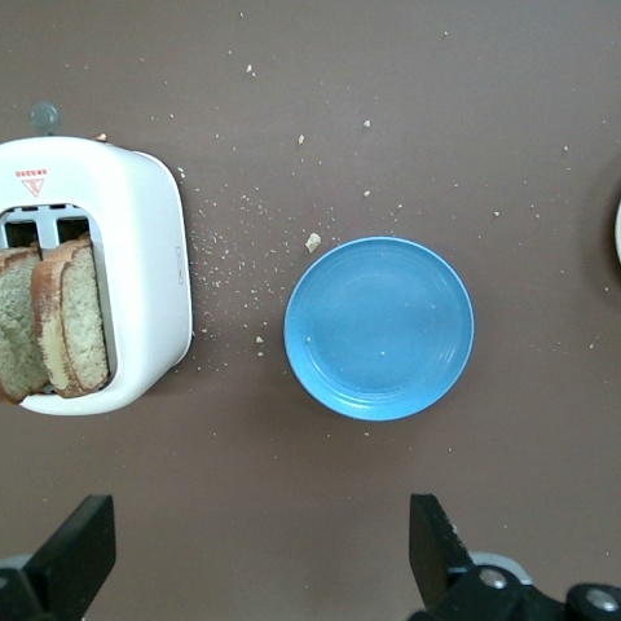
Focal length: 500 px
| estimated width of the blue plate (centimetres) | 19.8 |
| farther from viewpoint the white toaster vs the blue plate | blue plate |
